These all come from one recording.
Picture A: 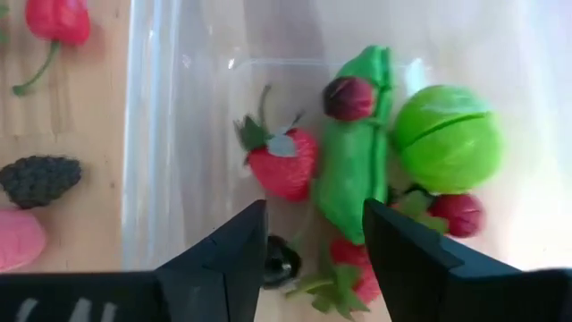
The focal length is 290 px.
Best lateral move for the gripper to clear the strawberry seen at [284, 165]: right.
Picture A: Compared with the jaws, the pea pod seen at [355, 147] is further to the right in the image.
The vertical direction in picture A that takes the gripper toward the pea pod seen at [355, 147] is up.
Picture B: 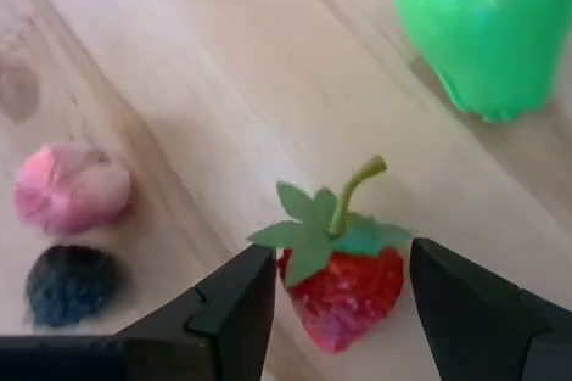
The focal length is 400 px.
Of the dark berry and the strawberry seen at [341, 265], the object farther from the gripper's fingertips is the dark berry.
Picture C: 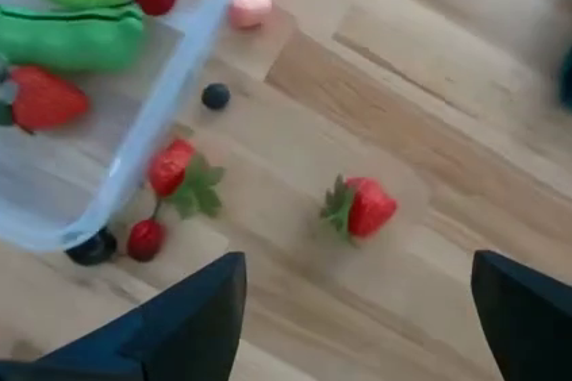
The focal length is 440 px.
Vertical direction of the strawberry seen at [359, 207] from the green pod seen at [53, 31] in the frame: down
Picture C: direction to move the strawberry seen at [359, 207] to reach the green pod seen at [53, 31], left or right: left
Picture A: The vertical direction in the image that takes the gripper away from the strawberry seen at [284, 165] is down.
